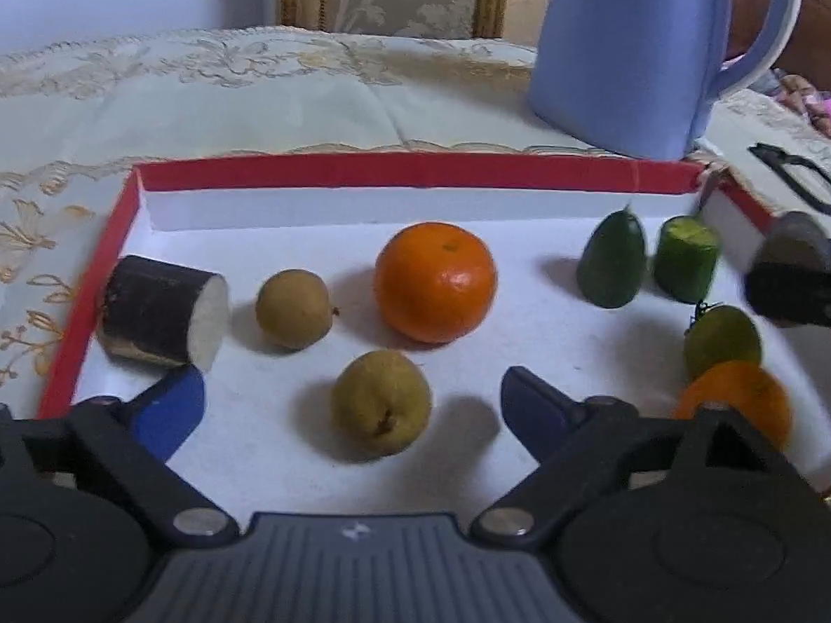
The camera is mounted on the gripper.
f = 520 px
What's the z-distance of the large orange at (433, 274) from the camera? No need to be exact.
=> 17 cm, roughly.
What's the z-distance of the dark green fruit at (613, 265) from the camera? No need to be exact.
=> 20 cm, roughly.
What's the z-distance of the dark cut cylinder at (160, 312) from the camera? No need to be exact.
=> 15 cm, roughly.
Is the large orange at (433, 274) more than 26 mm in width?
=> yes
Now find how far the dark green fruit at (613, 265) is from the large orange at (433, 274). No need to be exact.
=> Looks like 9 cm.
